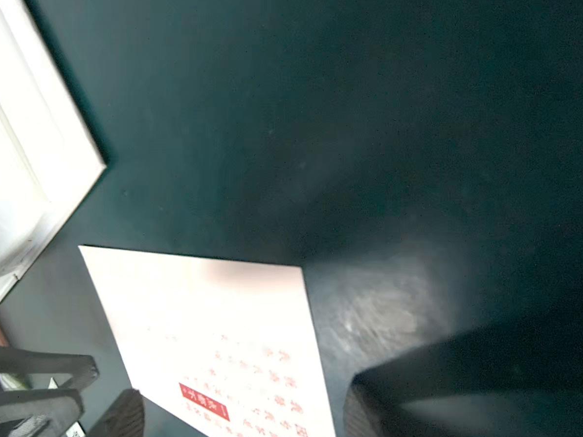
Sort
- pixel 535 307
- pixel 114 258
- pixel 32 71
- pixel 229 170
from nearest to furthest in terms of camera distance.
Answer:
pixel 535 307, pixel 229 170, pixel 32 71, pixel 114 258

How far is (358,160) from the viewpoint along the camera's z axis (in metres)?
0.08

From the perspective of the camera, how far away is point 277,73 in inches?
3.30

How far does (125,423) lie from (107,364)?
15.4 centimetres

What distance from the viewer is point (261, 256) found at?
0.11 m

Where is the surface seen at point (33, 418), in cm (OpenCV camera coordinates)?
(-13.3, 9.6, 14.6)

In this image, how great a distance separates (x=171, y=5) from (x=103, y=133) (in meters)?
0.06

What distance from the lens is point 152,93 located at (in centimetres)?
10.6

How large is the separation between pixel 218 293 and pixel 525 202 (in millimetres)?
91

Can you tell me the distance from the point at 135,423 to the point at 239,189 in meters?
0.07

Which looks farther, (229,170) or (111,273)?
(111,273)

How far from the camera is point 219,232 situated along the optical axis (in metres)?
0.11

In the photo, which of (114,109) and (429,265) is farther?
(114,109)

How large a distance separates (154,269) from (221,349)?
0.144 ft

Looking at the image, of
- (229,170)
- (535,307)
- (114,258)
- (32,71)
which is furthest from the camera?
(114,258)

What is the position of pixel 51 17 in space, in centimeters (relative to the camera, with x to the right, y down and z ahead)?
(-9.6, -7.6, 11.8)

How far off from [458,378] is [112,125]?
0.14 m

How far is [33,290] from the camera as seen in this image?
246 mm

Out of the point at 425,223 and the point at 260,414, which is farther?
the point at 260,414

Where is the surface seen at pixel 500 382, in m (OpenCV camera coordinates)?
(0.046, 0.034, 0.083)

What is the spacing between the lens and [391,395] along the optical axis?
9.9 cm

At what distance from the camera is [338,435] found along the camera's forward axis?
115 mm

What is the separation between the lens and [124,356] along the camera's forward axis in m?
0.19
